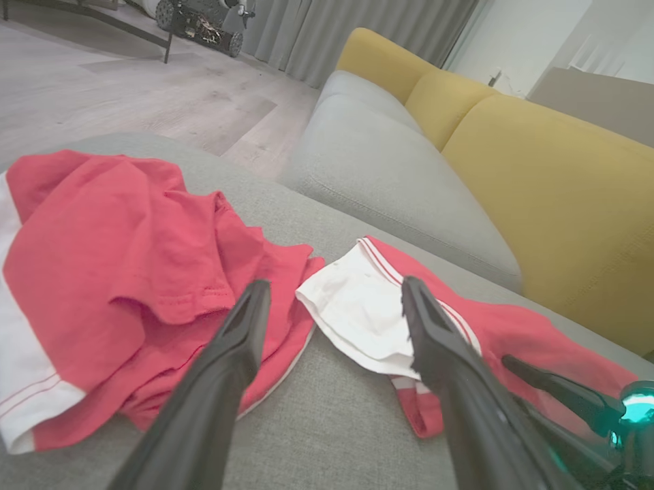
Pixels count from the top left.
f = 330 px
Taking depth into account, the spot at (426,439) and the spot at (486,461) are 18.5cm apart.
Between the spot at (139,89) and the spot at (486,461), the more distant from the lens is the spot at (139,89).
The photo places the spot at (426,439) at a depth of 21.1cm.
The spot at (512,207) and the spot at (139,89) are 153.4cm apart.
Comparing the spot at (512,207) with the spot at (534,90), the nearer to the camera is the spot at (512,207).
Of the spot at (501,203) and the spot at (352,260), the lower depth value goes to the spot at (352,260).
The actual distance between the spot at (534,90) and the spot at (501,203) is close to 106.5cm.
